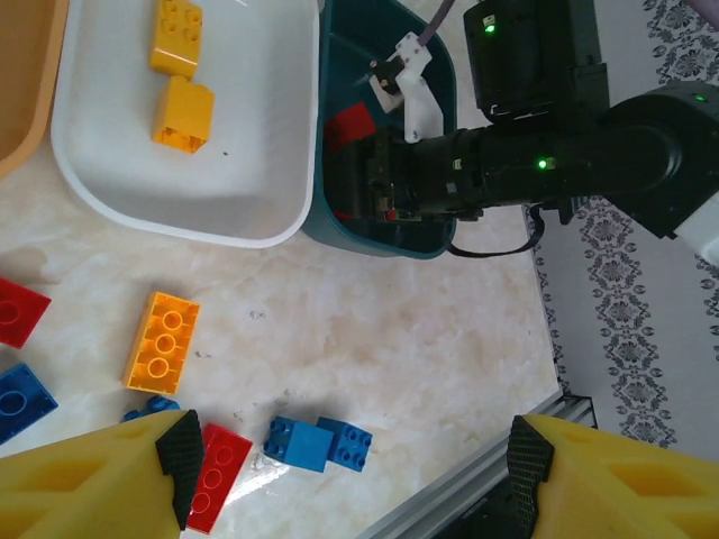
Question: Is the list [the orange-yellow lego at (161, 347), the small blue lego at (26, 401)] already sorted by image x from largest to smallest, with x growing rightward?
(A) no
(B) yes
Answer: B

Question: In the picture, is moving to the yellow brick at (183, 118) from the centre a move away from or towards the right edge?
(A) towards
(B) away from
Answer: B

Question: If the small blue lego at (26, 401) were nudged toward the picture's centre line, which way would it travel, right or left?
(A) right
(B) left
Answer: A

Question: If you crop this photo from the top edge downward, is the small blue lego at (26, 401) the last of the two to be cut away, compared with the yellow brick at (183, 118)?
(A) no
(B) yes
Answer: B

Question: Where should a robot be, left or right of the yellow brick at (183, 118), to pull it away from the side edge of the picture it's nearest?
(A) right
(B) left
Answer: A

